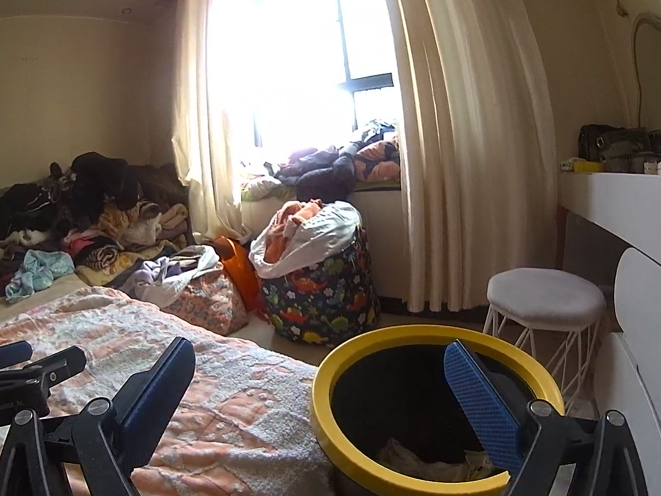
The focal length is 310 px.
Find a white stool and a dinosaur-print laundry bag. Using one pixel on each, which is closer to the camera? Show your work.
White stool: at (544, 299), depth ≈ 59.5 cm
Dinosaur-print laundry bag: at (326, 302), depth ≈ 123.4 cm
Depths: 59.5 < 123.4
Answer: white stool
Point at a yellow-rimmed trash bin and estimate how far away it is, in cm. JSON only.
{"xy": [379, 386], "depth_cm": 37.9}
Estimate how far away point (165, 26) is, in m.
1.978
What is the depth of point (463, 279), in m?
1.235
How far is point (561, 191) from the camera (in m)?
0.943
